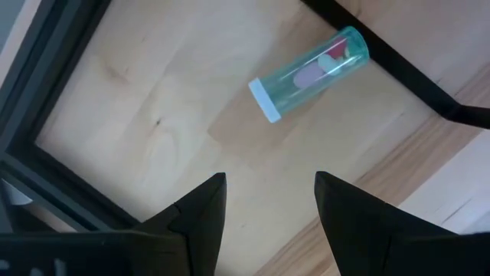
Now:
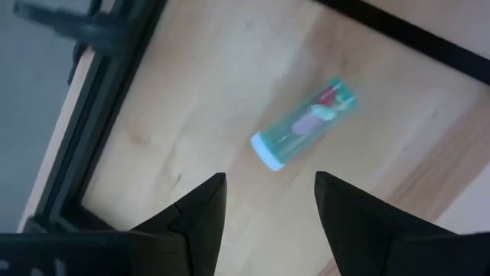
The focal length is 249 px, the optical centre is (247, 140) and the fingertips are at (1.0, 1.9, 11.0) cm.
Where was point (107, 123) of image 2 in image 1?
[76, 47]
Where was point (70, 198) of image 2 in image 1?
[21, 134]
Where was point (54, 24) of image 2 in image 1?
out of view
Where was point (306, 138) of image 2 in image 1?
[306, 92]
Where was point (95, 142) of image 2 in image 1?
[60, 67]
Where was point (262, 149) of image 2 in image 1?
[261, 95]
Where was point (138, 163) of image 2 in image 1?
[111, 101]
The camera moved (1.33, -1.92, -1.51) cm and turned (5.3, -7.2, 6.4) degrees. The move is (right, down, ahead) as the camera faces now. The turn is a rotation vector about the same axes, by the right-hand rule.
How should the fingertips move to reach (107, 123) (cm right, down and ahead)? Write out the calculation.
Match in image 1: (76, 47)
Lens distortion: small
Corrected for the turn = (76, 47) rotated by (-5.3, 7.2, -6.4) degrees = (115, 94)
Parallax in y = 94 - 123 = -29 px
Pixels from centre = 94 - 140 = -46 px
Depth = (focal length * move down - pixels from centre * move ahead) / parallax = (249 * (-1.92) - (-46) * (-1.51)) / (-29) = (-478.08 - 69.46) / (-29) = -547.54 / (-29) = 18.9 cm
Right of the camera = (x - centre x) * depth / focal length = (107 - 247) * 18.9 / 249 = -10.6 cm
Down from the camera = (y - centre y) * depth / focal length = (123 - 140) * 18.9 / 249 = -1.3 cm
Offset = (right, down, depth) - fingertips = (-10.6, -1.3, 18.9) - (1.0, 1.9, 11.0) = (-11.6, -3.2, 7.9) cm
Would closing now pinch that exact spot? no
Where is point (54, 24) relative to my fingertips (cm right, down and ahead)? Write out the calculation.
Match in image 1: out of view, so can't triangulate
Depth by eye ≈ 15.6 cm
Right of the camera ≈ -12.3 cm
Down from the camera ≈ -7.3 cm
Offset = (right, down, depth) - fingertips = (-12.3, -7.3, 15.6) - (1.0, 1.9, 11.0) = (-13.3, -9.2, 4.6) cm
Would closing now pinch that exact spot? no
